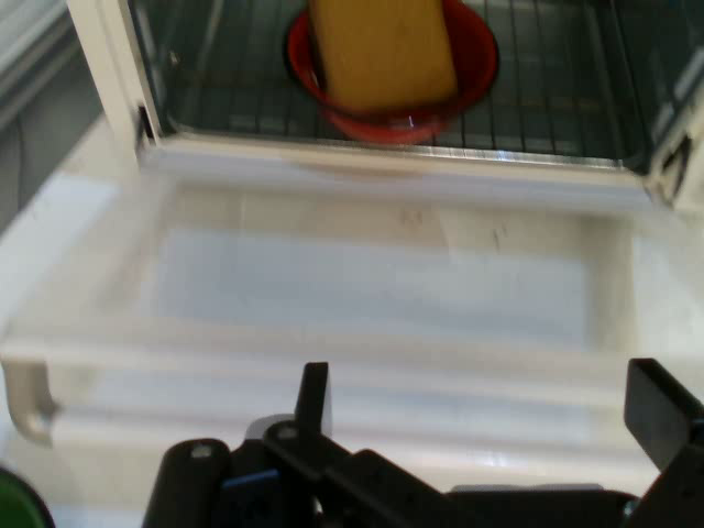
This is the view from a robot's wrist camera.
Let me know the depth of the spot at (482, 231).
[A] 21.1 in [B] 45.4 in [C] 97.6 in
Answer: A
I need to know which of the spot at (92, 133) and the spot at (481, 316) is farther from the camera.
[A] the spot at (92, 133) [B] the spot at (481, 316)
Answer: A
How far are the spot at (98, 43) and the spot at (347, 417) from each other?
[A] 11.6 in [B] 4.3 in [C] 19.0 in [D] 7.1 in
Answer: A
